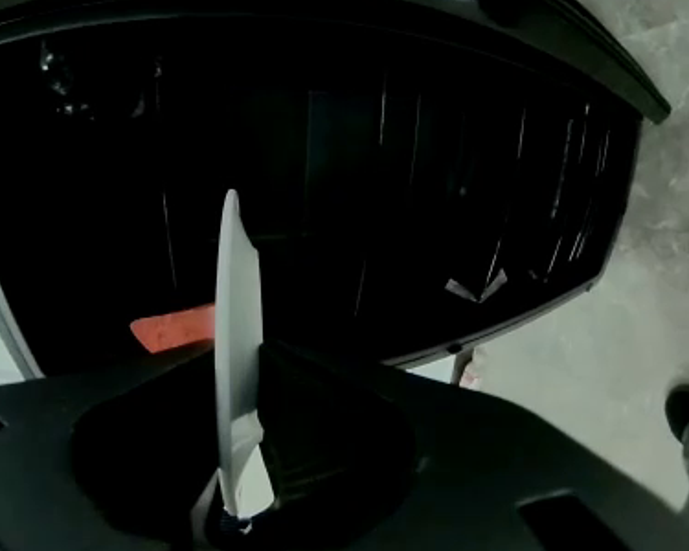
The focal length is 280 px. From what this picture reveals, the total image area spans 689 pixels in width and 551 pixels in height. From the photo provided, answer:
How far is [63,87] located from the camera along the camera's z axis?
109 mm

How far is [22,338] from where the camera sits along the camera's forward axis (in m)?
0.158

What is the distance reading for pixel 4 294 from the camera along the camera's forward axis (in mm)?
133

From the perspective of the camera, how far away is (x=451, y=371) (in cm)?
106.2

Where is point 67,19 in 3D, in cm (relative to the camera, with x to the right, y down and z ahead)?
(-15.7, -14.8, 6.3)

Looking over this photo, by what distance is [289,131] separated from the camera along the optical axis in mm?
442

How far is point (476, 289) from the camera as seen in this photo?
463 mm

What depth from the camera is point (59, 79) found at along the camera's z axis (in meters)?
0.103

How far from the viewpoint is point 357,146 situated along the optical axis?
0.505 meters

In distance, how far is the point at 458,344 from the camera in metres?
0.403
